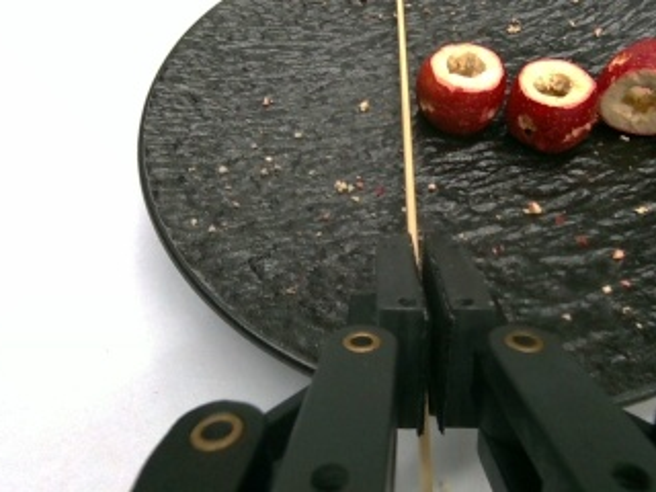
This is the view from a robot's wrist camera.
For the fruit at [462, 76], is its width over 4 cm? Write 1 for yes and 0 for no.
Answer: 0
